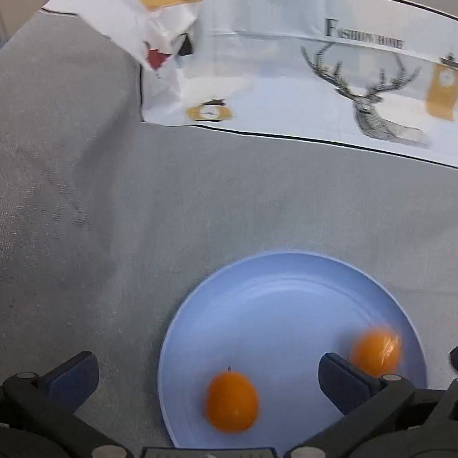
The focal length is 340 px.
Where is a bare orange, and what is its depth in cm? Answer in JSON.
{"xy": [233, 403], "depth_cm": 19.3}
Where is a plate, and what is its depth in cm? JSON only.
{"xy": [293, 283], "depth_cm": 25.8}
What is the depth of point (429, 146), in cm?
38.4
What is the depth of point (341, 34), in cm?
37.2
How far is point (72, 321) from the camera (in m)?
0.219
